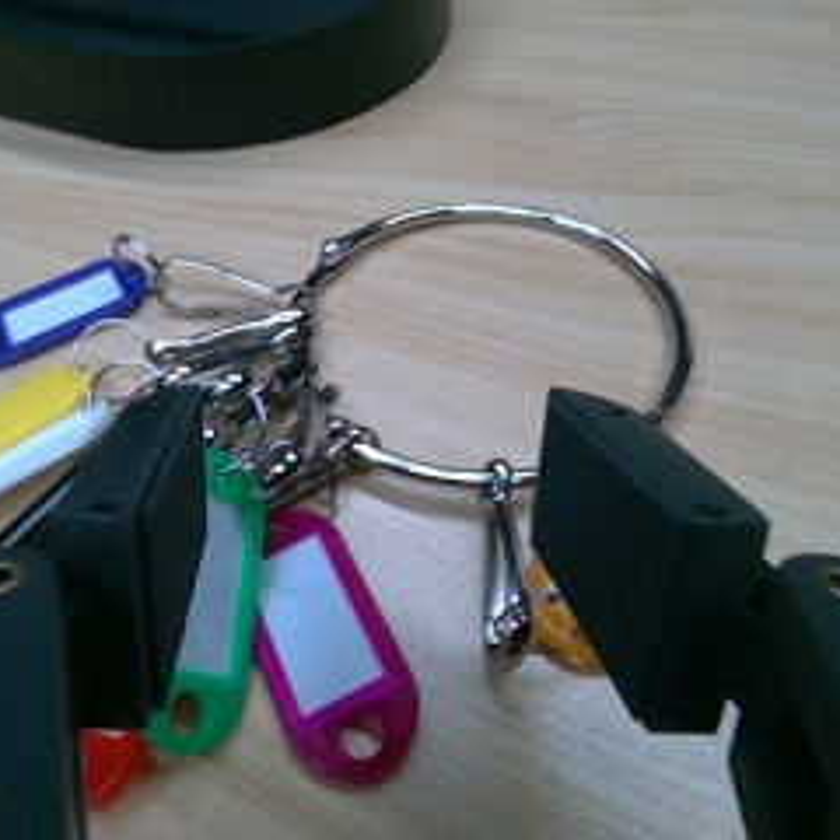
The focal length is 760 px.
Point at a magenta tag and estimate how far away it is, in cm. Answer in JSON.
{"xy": [341, 680], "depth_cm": 12.1}
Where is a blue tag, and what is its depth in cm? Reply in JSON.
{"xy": [26, 323], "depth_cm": 18.1}
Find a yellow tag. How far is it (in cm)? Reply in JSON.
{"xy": [47, 397], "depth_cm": 16.0}
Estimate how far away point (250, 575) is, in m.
0.129
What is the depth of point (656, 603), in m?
0.073
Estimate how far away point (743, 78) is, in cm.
22.5
